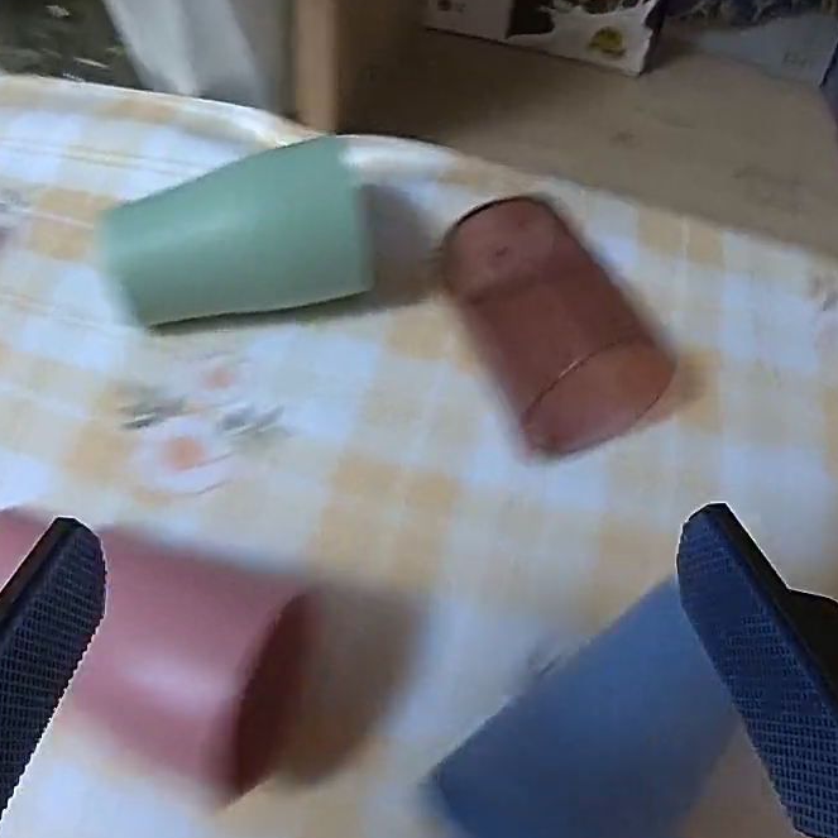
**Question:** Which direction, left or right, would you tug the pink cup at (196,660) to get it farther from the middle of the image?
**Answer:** left

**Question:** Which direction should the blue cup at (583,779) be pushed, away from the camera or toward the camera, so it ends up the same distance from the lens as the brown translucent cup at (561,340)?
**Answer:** away from the camera

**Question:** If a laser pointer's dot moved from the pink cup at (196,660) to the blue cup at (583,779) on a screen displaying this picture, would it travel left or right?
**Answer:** right

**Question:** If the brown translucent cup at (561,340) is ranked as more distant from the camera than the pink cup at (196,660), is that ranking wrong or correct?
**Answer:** correct

